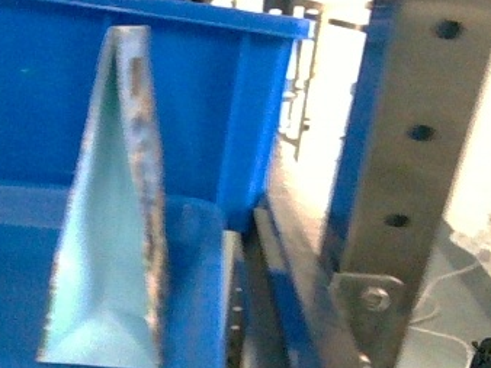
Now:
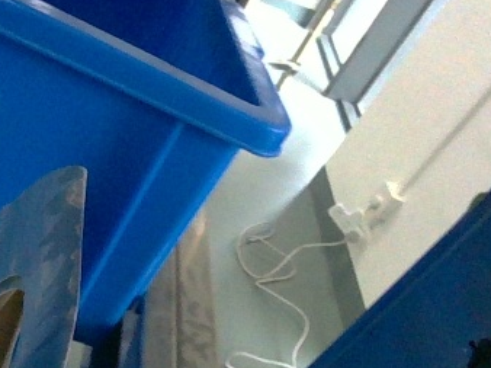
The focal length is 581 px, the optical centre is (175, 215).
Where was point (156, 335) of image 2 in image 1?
[279, 206]
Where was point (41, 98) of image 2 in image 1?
[164, 48]
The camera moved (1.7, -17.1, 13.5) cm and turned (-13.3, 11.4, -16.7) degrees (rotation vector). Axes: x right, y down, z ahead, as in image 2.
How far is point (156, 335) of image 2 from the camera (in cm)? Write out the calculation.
In image 1: (279, 206)
Lens distortion: small
With the camera's turn undone = (279, 206) rotated by (13.3, -11.4, 16.7) degrees = (183, 85)
Parallax in y = 85 - 335 = -250 px
Pixels from centre = 85 - 215 = -130 px
Depth = (focal length * move down - pixels from centre * move ahead) / parallax = (581 * (-17.1) - (-130) * 13.5) / (-250) = (-9935.1 - (-1755)) / (-250) = -8180.1 / (-250) = 32.7 cm
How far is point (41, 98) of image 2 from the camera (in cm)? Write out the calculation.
In image 1: (164, 48)
Lens distortion: small
With the camera's turn undone = (164, 48) rotated by (13.3, -11.4, 16.7) degrees = (117, -128)
Parallax in y = -128 - 98 = -226 px
Pixels from centre = -128 - 215 = -343 px
Depth = (focal length * move down - pixels from centre * move ahead) / parallax = (581 * (-17.1) - (-343) * 13.5) / (-226) = (-9935.1 - (-4630.5)) / (-226) = -5304.6 / (-226) = 23.5 cm
